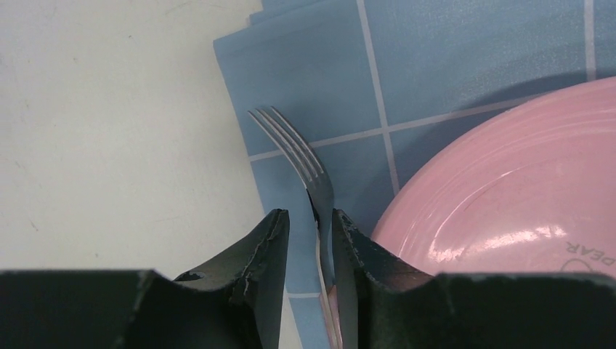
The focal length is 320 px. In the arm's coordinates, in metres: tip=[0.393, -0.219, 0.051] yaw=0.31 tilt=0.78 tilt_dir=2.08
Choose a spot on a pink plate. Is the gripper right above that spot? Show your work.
Pink plate: pixel (503, 207)
Going straight down, the gripper lands at: (315, 209)
Offset right in the image ≈ 0.086 m
Offset up in the image ≈ 0.007 m
Image right, in the arm's axes = (cos(yaw), sin(yaw)) = (cos(0.31), sin(0.31)) = (0.952, 0.305)
Image up, in the arm's axes = (-sin(yaw), cos(yaw)) = (-0.305, 0.952)
Move = offset right · image right + offset up · image up = 0.086 · (0.952, 0.305) + 0.007 · (-0.305, 0.952) = (0.080, 0.033) m
New position = tip + move = (0.393, -0.219) + (0.080, 0.033) = (0.473, -0.186) m
Distance to move = √(0.080² + 0.033²) = 0.087 m
Lined up (within 0.02 m)? 0.087 ≥ 0.02, so no
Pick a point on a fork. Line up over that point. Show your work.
Fork: pixel (270, 120)
Going straight down, the gripper lands at: (315, 209)
Offset right in the image ≈ -0.023 m
Offset up in the image ≈ 0.045 m
Image right, in the arm's axes = (cos(yaw), sin(yaw)) = (cos(0.31), sin(0.31)) = (0.952, 0.305)
Image up, in the arm's axes = (-sin(yaw), cos(yaw)) = (-0.305, 0.952)
Move = offset right · image right + offset up · image up = -0.023 · (0.952, 0.305) + 0.045 · (-0.305, 0.952) = (-0.036, 0.036) m
New position = tip + move = (0.393, -0.219) + (-0.036, 0.036) = (0.357, -0.183) m
Distance to move = √((-0.036)² + 0.036²) = 0.051 m
Lined up to begin with (within 0.02 m)? 0.051 ≥ 0.02, so no
